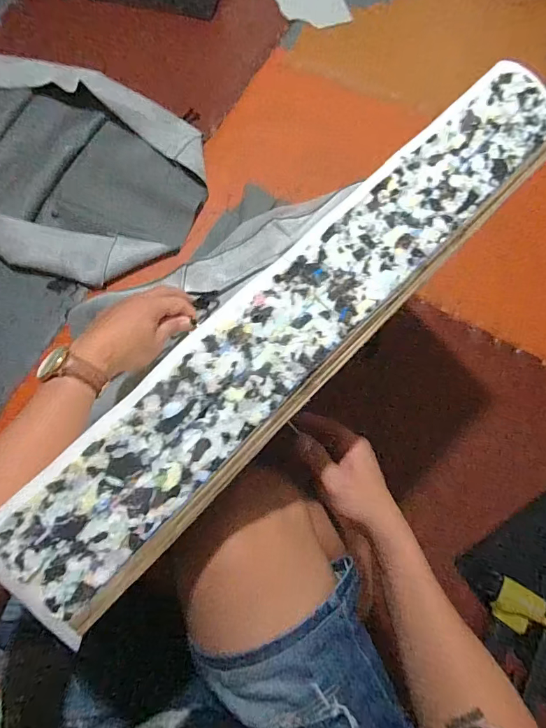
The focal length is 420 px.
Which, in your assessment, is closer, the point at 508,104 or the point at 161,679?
the point at 508,104

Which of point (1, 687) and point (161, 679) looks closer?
point (1, 687)

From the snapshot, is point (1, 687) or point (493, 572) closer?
point (1, 687)

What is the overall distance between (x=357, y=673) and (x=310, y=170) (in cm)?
87.4

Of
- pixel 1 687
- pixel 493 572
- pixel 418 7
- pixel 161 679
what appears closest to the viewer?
pixel 1 687

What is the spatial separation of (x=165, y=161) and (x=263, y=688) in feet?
3.077

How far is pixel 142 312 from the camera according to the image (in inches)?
18.52

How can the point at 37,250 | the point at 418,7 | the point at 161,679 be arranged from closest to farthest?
1. the point at 161,679
2. the point at 37,250
3. the point at 418,7

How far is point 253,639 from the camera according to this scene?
1.248 feet

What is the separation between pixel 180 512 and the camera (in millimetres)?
316

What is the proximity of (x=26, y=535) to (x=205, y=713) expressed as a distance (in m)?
0.227

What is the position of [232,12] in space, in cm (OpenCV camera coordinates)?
(-11.0, -93.6, 107.3)

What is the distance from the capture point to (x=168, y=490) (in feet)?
1.031

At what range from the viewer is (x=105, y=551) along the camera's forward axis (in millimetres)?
304

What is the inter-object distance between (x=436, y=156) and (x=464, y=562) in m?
0.679

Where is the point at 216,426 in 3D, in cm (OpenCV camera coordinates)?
(-4.4, 4.8, 32.5)

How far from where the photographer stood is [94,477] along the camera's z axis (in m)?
0.305

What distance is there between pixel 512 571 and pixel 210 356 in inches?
28.96

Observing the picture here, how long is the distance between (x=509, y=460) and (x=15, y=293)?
1.018m

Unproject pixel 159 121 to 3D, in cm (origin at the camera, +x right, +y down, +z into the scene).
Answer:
(-25.9, -54.9, 92.1)

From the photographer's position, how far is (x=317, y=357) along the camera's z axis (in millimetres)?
343

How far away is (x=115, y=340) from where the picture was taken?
441 mm

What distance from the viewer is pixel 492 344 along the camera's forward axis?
2.847 ft
